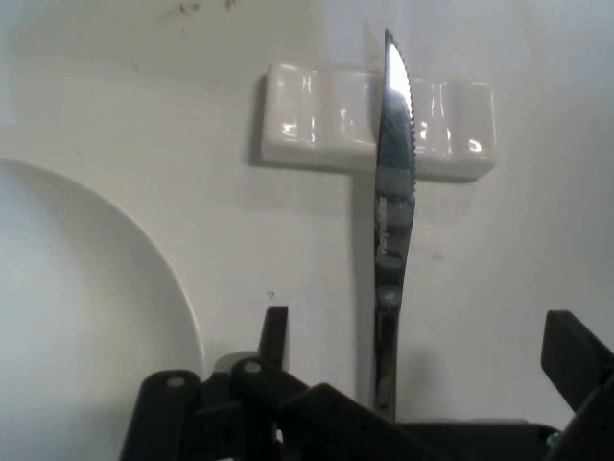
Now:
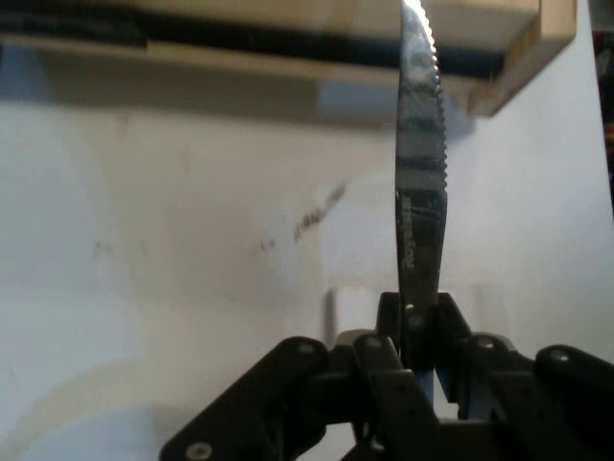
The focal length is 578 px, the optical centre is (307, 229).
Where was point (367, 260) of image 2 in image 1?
[318, 43]
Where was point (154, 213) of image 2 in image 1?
out of view
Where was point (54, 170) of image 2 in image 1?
out of view
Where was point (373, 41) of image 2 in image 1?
out of view
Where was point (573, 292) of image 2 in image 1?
[572, 113]
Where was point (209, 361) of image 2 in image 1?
[94, 141]
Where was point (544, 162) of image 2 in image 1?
out of view
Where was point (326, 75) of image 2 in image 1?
out of view
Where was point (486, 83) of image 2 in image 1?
out of view
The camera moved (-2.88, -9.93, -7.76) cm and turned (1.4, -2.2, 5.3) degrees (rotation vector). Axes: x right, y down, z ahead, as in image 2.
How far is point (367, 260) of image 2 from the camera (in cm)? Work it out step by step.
In image 1: (318, 43)
Lens distortion: small
Without the rotation = (318, 43) rotated by (-1.4, 2.2, -5.3) degrees = (324, 57)
Disparity in y = 57 - 260 = -203 px
Pixels from centre = 57 - 229 = -172 px
Depth = (focal length × move down - pixels from centre × move ahead) / disparity = (578 × (-9.93) - (-172) × (-7.76)) / (-203) = (-5739.54 - 1334.72) / (-203) = -7074.26 / (-203) = 34.8 cm
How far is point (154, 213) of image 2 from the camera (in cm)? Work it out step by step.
In image 1: out of view, so can't triangulate
Depth by eye ≈ 34.8 cm
